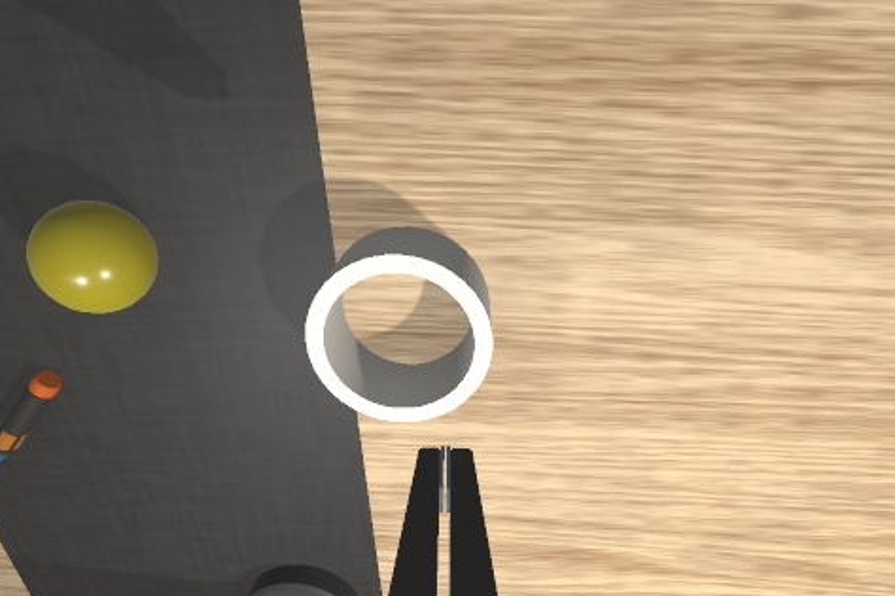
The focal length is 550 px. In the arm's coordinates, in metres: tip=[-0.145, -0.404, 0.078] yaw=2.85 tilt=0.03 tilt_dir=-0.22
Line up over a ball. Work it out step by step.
Ball: at (91, 256)
Spot straight below the gripper: (456, 276)
Offset right in the picture ~ -0.170 m
Offset up in the picture ~ 0.025 m
Picture right, in the arm's axes = (cos(yaw), sin(yaw)) = (cos(2.85), sin(2.85)) = (-0.958, 0.287)
Picture up, in the arm's axes = (-sin(yaw), cos(yaw)) = (-0.287, -0.958)
Move = offset right * picture right + offset up * picture up = -0.170 * (-0.958, 0.287) + 0.025 * (-0.287, -0.958) = (0.156, -0.073) m
New position = tip + move = (-0.145, -0.404) + (0.156, -0.073) = (0.011, -0.477) m
Length of the move = sqrt(0.156**2 + (-0.073)**2) = 0.172 m
Lined up already (within 0.02 m)? 0.172 >= 0.02, so no
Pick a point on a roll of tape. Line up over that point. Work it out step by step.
Roll of tape: at (386, 377)
Spot straight below the gripper: (456, 276)
Offset right in the picture ~ -0.039 m
Offset up in the picture ~ -0.055 m
Picture right, in the arm's axes = (cos(yaw), sin(yaw)) = (cos(2.85), sin(2.85)) = (-0.958, 0.287)
Picture up, in the arm's axes = (-sin(yaw), cos(yaw)) = (-0.287, -0.958)
Move = offset right * picture right + offset up * picture up = -0.039 * (-0.958, 0.287) + (-0.055) * (-0.287, -0.958) = (0.053, 0.041) m
New position = tip + move = (-0.145, -0.404) + (0.053, 0.041) = (-0.092, -0.363) m
Length of the move = sqrt(0.053**2 + 0.041**2) = 0.067 m
Lined up already (within 0.02 m)? 0.067 >= 0.02, so no
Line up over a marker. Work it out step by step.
Marker: at (23, 417)
Spot straight below the gripper: (456, 276)
Offset right in the picture ~ -0.271 m
Offset up in the picture ~ -0.095 m
Picture right, in the arm's axes = (cos(yaw), sin(yaw)) = (cos(2.85), sin(2.85)) = (-0.958, 0.287)
Picture up, in the arm's axes = (-sin(yaw), cos(yaw)) = (-0.287, -0.958)
Move = offset right * picture right + offset up * picture up = -0.271 * (-0.958, 0.287) + (-0.095) * (-0.287, -0.958) = (0.287, 0.013) m
New position = tip + move = (-0.145, -0.404) + (0.287, 0.013) = (0.142, -0.391) m
Length of the move = sqrt(0.287**2 + 0.013**2) = 0.287 m
Lined up already (within 0.02 m)? 0.287 >= 0.02, so no
